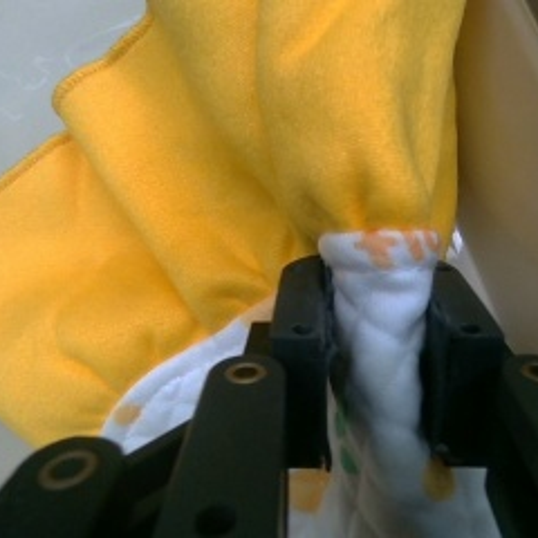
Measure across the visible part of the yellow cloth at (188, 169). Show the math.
Actual span ≈ 6.9 cm
Edges: (117, 43), (261, 299)
Span in the image = √((261 - 117)² + (299 - 43)²) = 294 px
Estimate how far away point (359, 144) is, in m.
0.08
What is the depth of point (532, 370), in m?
0.07
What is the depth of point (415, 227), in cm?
8.2
